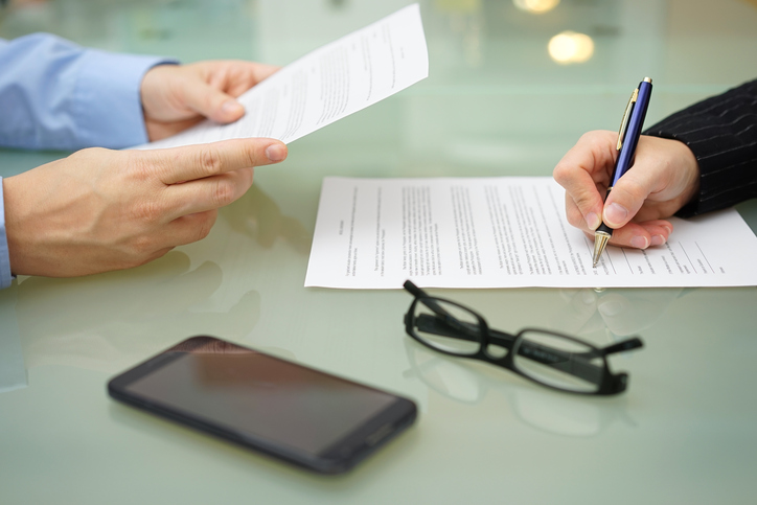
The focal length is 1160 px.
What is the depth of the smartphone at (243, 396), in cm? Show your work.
Edge pixels: (140, 364), (387, 442)
Real span parallel to the image plane ≈ 12.6 cm
Span in the image = √((387 − 140)² + (442 − 364)²) = 259 px
Depth = focal length × real span / span in the image = 1160 × 12.6 / 259 = 56.4 cm
